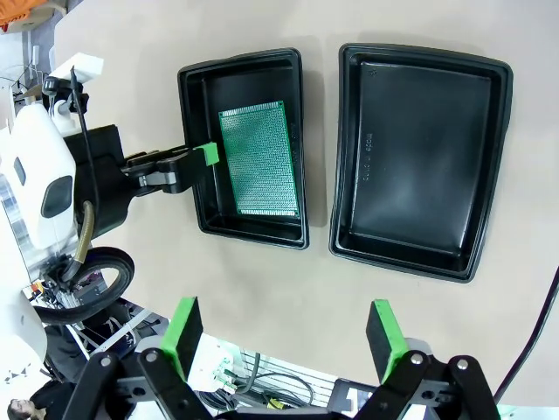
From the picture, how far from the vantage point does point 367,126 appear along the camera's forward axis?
26.4cm

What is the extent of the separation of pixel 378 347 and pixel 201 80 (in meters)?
0.315

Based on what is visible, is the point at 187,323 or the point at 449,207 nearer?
the point at 187,323

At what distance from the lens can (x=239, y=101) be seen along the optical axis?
1.027 ft

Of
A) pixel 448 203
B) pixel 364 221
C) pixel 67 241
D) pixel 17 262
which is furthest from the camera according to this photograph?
pixel 364 221

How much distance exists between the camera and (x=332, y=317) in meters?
0.369

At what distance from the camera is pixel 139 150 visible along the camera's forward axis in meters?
0.413

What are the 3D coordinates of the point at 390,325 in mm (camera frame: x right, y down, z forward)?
(41, 40, 107)

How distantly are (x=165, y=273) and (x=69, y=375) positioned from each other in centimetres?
149.2

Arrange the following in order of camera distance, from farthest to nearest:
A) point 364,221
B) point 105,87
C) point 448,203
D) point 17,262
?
point 105,87
point 364,221
point 448,203
point 17,262

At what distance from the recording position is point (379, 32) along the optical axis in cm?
22.7

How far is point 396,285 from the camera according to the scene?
31.4cm

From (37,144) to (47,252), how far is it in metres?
0.074

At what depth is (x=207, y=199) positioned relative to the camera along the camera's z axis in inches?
14.31

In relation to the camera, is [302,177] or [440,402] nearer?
[440,402]

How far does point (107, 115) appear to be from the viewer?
16.50 inches

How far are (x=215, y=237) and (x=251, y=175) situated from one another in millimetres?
112

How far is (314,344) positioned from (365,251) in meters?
0.184

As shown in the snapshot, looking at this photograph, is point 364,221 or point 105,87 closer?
point 364,221

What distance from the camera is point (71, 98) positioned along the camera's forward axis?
192 mm

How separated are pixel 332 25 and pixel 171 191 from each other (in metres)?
0.203

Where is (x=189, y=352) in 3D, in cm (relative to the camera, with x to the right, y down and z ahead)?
(-3.4, 5.0, 10.7)

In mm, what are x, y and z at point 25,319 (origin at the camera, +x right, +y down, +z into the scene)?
(-180, 72, 162)
